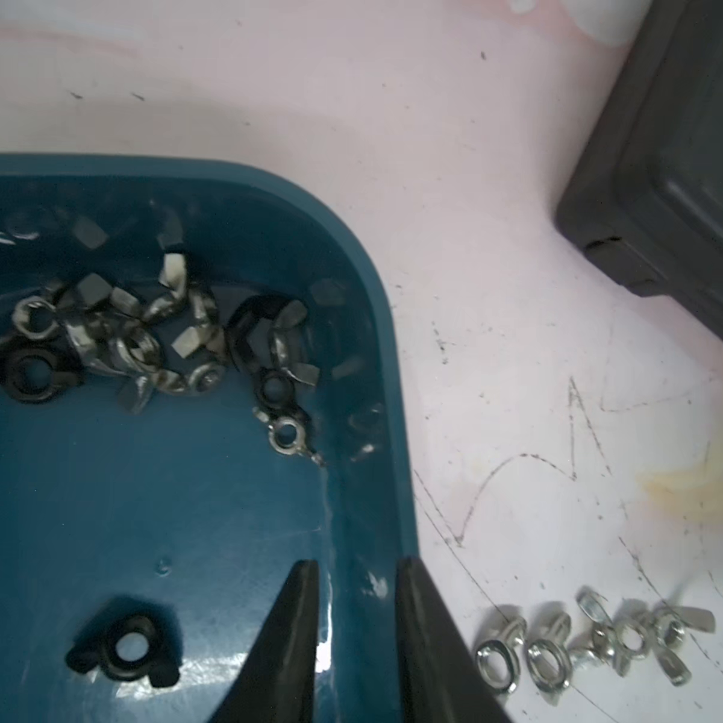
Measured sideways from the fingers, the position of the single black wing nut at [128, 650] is 86 millimeters to the left.
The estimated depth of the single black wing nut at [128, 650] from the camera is 151 millimeters.
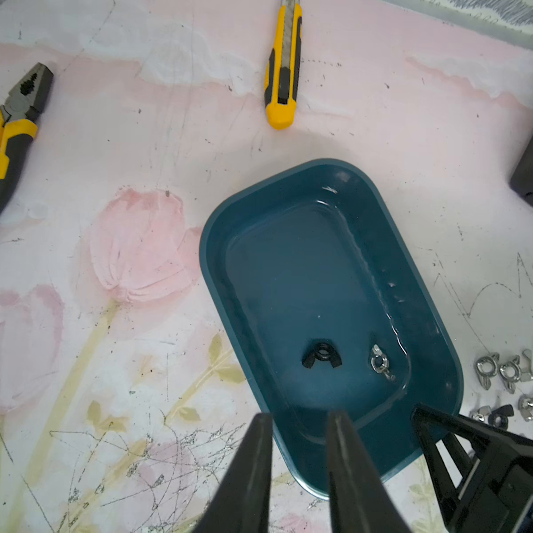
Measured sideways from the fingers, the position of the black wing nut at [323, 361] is 23 millimeters to the right.
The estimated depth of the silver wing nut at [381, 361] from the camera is 310 millimeters.
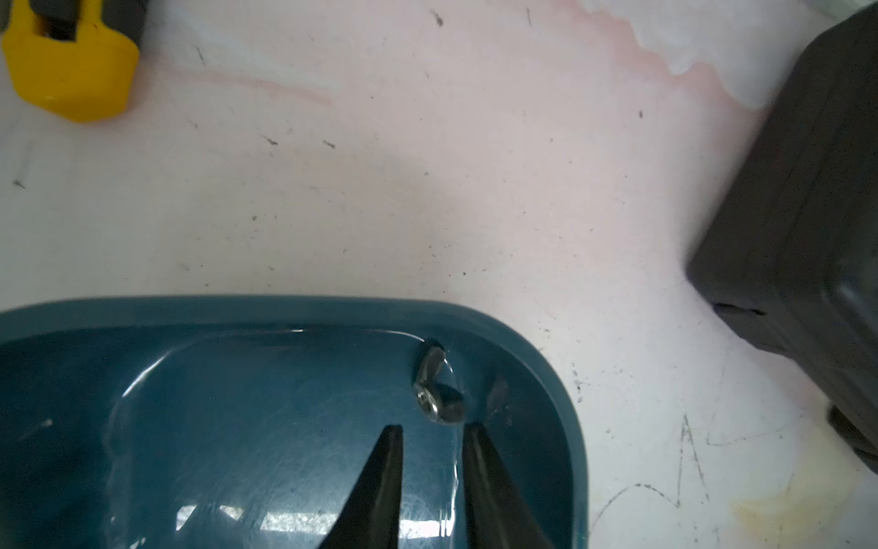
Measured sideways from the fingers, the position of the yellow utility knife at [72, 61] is 117 millimeters to the left.
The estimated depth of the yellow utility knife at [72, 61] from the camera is 99 millimeters.
